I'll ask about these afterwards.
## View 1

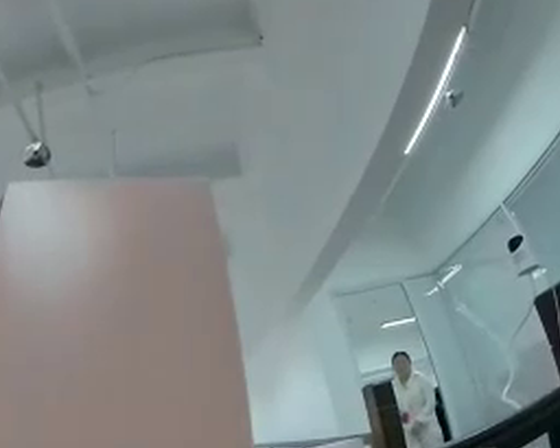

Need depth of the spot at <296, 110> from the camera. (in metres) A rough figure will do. 2.4m
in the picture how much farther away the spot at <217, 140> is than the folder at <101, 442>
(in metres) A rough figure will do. 3.2m
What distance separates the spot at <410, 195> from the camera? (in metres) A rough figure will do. 3.8m
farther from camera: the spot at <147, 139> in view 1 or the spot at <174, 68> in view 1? the spot at <147, 139> in view 1
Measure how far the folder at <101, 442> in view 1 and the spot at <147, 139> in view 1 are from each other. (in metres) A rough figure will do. 3.2m
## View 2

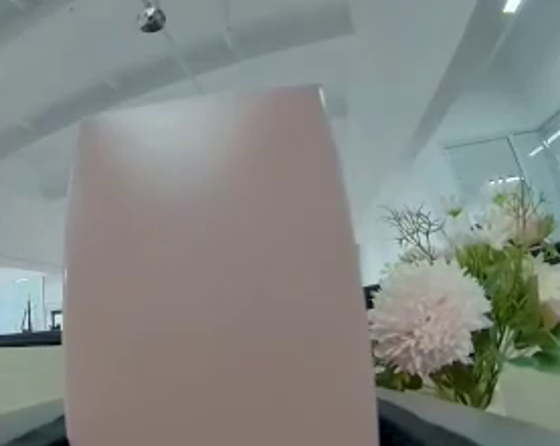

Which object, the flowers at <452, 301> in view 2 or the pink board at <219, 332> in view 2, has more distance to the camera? the flowers
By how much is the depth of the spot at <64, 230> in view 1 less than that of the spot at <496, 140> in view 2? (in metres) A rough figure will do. 3.1m
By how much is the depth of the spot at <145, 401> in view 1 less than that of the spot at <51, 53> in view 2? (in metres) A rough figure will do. 2.2m
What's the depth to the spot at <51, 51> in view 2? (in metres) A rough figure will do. 2.3m
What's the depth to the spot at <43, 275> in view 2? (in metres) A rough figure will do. 4.8m
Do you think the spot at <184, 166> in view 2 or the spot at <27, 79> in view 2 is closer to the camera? the spot at <184, 166> in view 2
